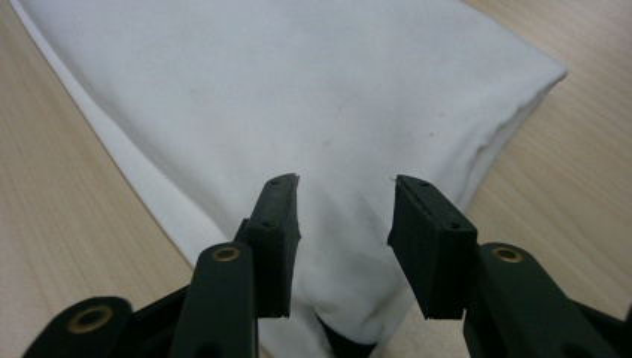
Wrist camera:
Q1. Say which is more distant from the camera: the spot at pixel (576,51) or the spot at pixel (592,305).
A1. spot at pixel (576,51)

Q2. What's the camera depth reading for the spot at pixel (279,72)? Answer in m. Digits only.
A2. 0.157

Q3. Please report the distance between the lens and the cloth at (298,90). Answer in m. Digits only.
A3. 0.153

